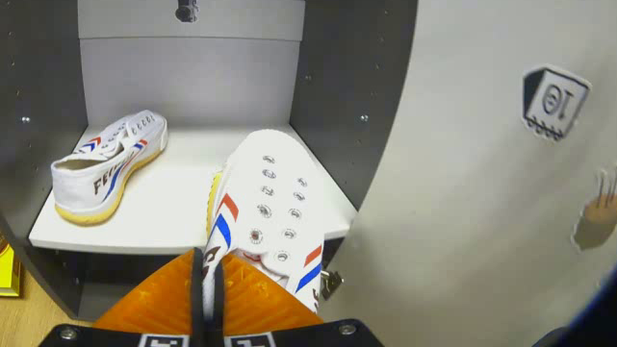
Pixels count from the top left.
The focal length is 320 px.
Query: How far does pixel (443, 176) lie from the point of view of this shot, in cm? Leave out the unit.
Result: 21.4
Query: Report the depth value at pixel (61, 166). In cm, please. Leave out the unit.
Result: 20.9
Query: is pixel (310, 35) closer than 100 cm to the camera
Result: yes
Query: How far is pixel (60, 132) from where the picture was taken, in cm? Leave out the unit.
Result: 27.4
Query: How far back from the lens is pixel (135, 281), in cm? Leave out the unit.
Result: 37.2
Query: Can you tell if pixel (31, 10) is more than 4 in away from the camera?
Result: yes
